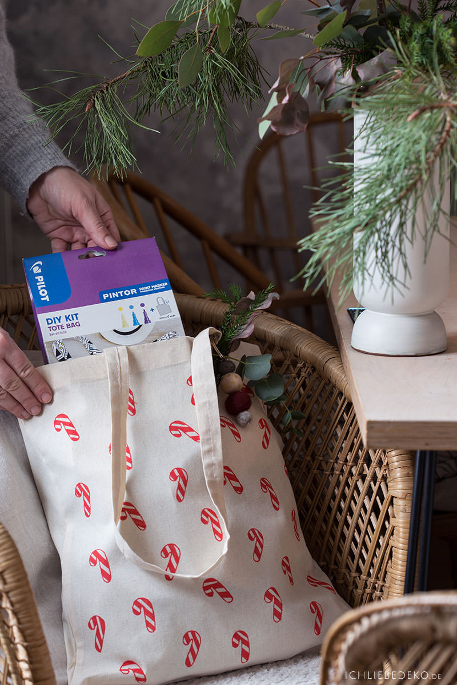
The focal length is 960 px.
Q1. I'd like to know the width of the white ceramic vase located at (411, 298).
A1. 100 mm.

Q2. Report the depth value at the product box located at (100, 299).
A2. 1191 mm.

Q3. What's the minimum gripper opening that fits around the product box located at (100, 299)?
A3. 175 mm.

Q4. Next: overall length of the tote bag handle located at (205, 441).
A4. 271 mm.

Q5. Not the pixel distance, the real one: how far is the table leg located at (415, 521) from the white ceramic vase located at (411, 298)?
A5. 244 mm.

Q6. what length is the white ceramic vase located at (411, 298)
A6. 268 mm.

